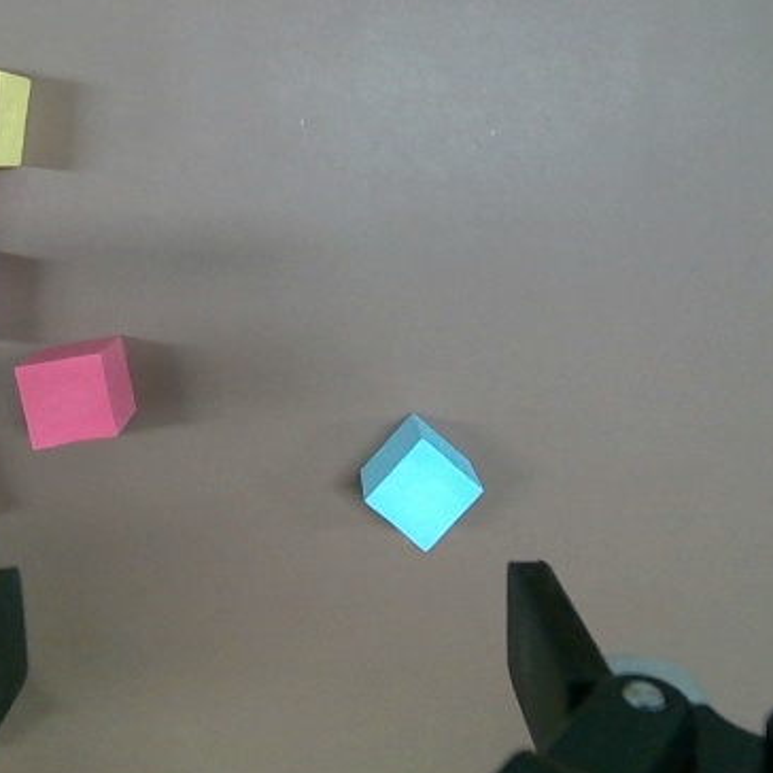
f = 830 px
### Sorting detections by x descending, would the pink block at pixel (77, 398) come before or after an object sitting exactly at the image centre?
after

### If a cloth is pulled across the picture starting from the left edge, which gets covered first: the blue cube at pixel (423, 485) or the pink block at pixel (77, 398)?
the pink block

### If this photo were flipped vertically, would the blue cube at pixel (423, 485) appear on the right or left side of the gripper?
right

